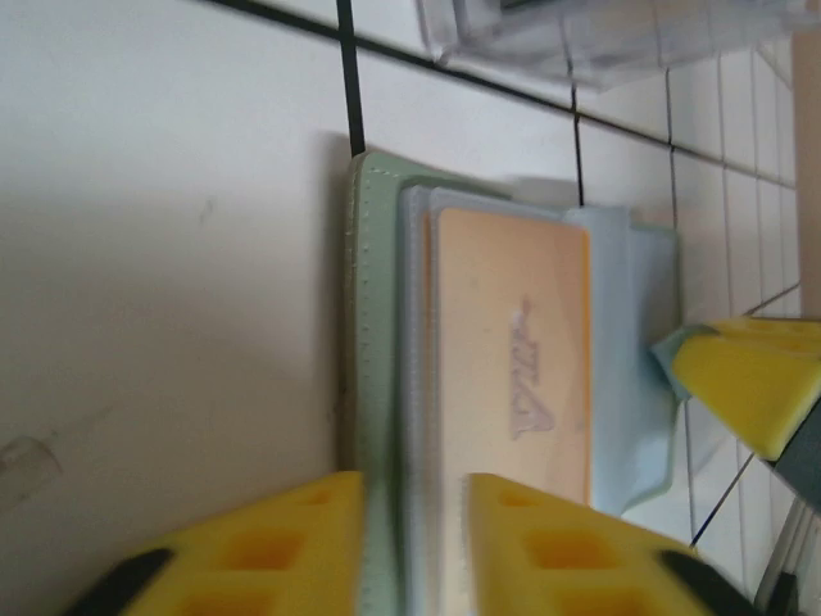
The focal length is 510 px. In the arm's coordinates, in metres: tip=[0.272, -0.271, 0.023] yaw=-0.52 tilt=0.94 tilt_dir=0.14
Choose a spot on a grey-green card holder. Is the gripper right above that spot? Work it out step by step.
Grey-green card holder: at (372, 321)
Going straight down, the gripper lands at: (400, 491)
Error right in the picture ≈ -0.004 m
Error up in the picture ≈ 0.032 m
Picture right, in the arm's axes = (cos(yaw), sin(yaw)) = (cos(-0.52), sin(-0.52)) = (0.868, -0.497)
Picture up, in the arm's axes = (-sin(yaw), cos(yaw)) = (0.497, 0.868)
Move = error right × picture right + error up × picture up = -0.004 × (0.868, -0.497) + 0.032 × (0.497, 0.868) = (0.012, 0.030) m
Target = tip + move = (0.272, -0.271) + (0.012, 0.030) = (0.284, -0.241) m
Length of the move = √(0.012² + 0.030²) = 0.032 m
Lined up (within 0.02 m)? 0.032 ≥ 0.02, so no
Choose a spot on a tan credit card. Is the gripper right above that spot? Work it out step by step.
Tan credit card: at (513, 372)
Going straight down, the gripper lands at: (400, 491)
Error right in the picture ≈ 0.028 m
Error up in the picture ≈ 0.021 m
Picture right, in the arm's axes = (cos(yaw), sin(yaw)) = (cos(-0.52), sin(-0.52)) = (0.868, -0.497)
Picture up, in the arm's axes = (-sin(yaw), cos(yaw)) = (0.497, 0.868)
Move = error right × picture right + error up × picture up = 0.028 × (0.868, -0.497) + 0.021 × (0.497, 0.868) = (0.035, 0.004) m
Target = tip + move = (0.272, -0.271) + (0.035, 0.004) = (0.307, -0.267) m
Length of the move = √(0.035² + 0.004²) = 0.035 m
Lined up (within 0.02 m)? 0.035 ≥ 0.02, so no
